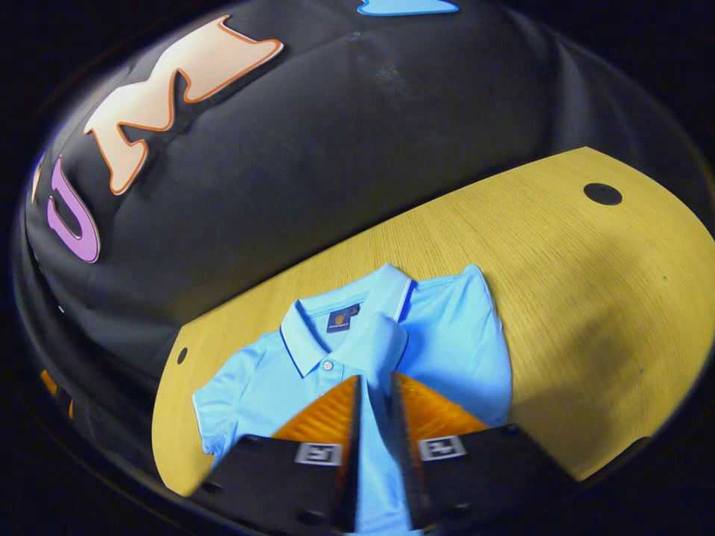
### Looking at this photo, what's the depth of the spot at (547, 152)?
26 centimeters

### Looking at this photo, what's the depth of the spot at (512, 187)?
25 centimeters

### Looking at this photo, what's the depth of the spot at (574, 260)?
14 centimeters

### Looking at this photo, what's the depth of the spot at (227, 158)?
24 centimeters

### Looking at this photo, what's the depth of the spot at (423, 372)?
16 centimeters

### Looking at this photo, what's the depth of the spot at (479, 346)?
15 centimeters

